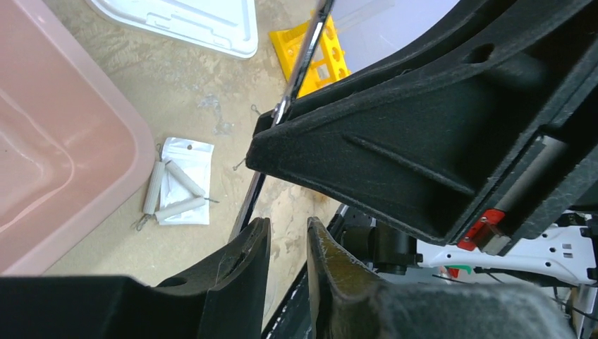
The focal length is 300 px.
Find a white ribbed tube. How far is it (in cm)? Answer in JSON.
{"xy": [179, 174], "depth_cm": 33.6}
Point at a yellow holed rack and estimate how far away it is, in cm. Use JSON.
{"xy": [287, 39], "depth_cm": 48.3}
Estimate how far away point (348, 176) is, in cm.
11.3
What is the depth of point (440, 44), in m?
0.110
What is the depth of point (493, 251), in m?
0.107
